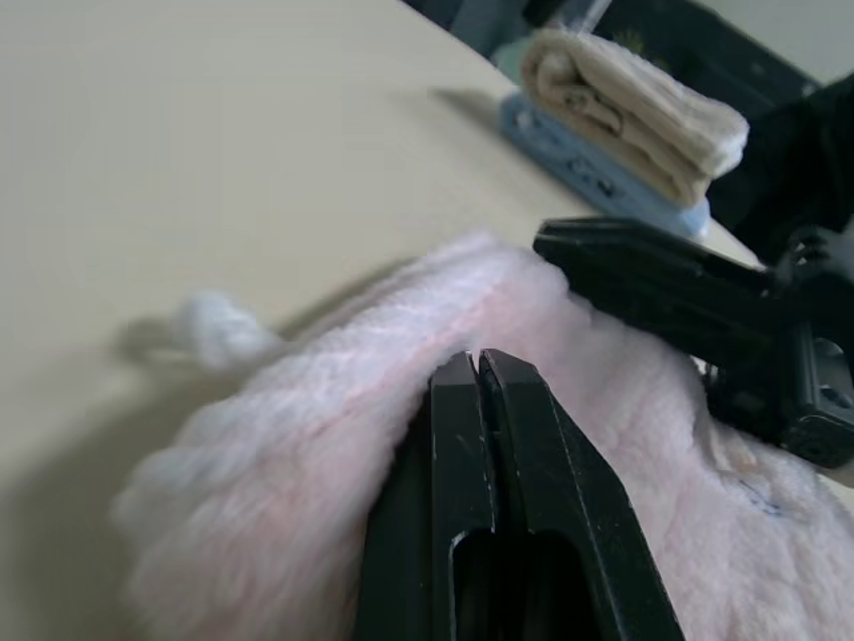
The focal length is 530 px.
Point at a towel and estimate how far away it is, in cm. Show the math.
Location: (570, 156)
Edges: (499, 118), (703, 234)
Apparent size = √((703 - 499)² + (234 - 118)²) = 235 px
Real size ≈ 16.7 cm
Depth = focal length · real size / apparent size = 530 · 16.7 / 235 = 37.7 cm
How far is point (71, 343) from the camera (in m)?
0.097
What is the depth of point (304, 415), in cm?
6.6
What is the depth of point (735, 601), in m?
0.085
